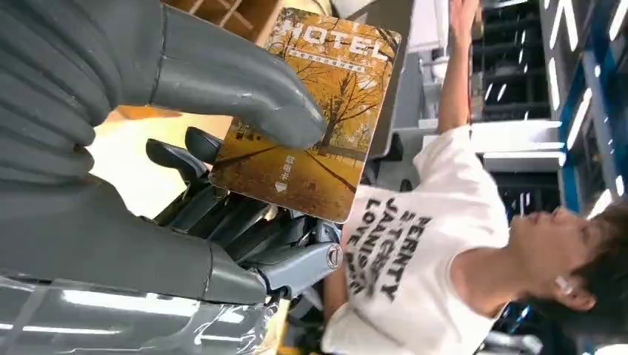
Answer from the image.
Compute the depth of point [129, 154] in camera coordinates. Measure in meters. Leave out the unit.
0.363

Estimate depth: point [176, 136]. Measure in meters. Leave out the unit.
0.419

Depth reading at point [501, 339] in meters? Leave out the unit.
1.813

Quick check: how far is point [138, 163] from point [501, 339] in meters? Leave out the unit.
2.139

